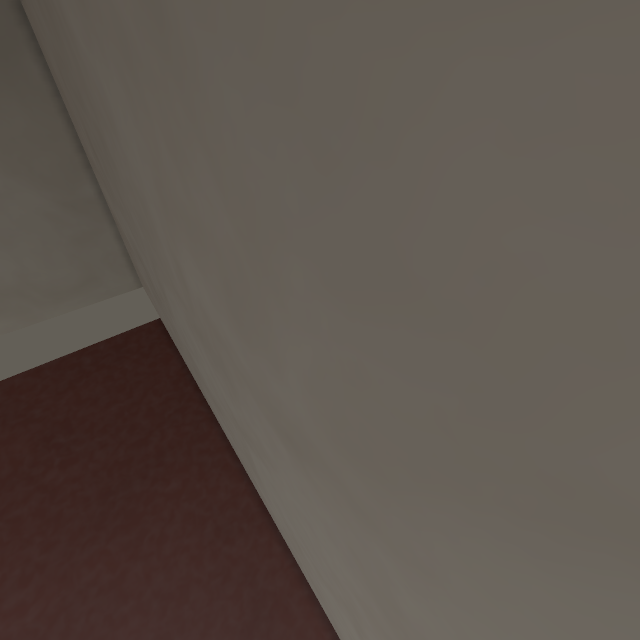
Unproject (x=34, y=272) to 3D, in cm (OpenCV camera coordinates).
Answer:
(-149.6, -24.9, 165.5)

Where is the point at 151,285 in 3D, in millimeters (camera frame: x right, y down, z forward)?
(-814, -167, 1527)

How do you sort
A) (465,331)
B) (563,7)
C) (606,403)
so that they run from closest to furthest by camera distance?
(563,7)
(606,403)
(465,331)

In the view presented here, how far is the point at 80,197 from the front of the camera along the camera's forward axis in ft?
5.047

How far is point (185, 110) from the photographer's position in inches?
12.50

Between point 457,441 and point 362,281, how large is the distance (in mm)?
114

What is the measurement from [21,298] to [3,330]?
0.248 m

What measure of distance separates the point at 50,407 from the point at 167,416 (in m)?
0.572

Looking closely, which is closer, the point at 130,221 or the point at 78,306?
the point at 130,221

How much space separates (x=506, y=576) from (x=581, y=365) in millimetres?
180

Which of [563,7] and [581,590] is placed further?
[581,590]

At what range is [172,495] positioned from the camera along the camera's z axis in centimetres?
146.7

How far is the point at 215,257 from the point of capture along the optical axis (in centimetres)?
44.8

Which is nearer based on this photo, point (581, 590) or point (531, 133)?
point (531, 133)

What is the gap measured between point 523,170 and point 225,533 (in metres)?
1.721

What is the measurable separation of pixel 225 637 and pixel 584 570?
5.294 feet

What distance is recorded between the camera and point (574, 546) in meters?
0.155

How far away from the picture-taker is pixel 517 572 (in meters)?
0.198

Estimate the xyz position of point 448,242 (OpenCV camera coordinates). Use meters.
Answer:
(0.057, -0.035, 0.141)

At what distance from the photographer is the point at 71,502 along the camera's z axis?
1393 millimetres

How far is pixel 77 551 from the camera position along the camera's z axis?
1.302 metres

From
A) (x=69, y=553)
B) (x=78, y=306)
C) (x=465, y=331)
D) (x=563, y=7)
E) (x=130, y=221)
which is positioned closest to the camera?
(x=563, y=7)

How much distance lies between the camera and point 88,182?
4.967ft
